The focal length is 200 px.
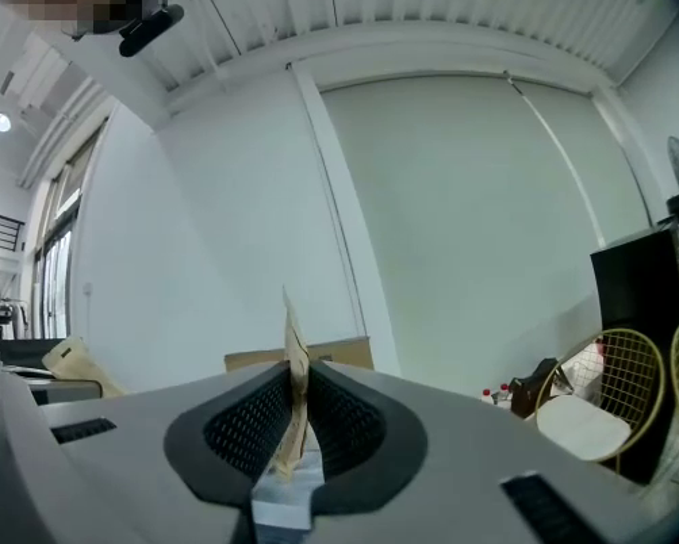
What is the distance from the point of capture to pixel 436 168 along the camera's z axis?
1.019m

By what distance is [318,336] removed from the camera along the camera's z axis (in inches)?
30.82

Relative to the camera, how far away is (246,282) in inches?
32.35

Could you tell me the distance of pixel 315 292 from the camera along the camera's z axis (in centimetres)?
80.4

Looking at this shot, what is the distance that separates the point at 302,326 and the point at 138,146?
6.283 ft

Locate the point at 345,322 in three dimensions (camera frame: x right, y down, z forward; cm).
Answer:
(2.5, 19.6, 78.4)

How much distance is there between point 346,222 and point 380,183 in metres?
0.390

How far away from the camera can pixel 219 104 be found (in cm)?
97.3

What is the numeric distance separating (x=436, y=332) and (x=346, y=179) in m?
0.791

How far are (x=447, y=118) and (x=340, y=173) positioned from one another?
930mm

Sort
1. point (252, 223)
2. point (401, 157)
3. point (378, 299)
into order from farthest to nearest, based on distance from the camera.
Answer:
point (401, 157), point (252, 223), point (378, 299)

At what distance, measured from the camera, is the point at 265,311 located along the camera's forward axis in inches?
31.61

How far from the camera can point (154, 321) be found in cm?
81.8

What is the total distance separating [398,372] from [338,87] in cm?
173.8

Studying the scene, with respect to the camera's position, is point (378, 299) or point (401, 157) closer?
point (378, 299)

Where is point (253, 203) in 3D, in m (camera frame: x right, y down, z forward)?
(-0.398, -0.321, 0.865)

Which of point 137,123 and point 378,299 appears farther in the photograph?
point 137,123

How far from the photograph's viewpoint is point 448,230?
3.169 feet

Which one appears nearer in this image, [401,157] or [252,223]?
[252,223]

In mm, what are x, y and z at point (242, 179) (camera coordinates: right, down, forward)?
(-476, -467, 885)

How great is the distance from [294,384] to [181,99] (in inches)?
72.59

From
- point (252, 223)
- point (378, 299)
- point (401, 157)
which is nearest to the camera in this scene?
point (378, 299)

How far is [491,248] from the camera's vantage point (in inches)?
37.12
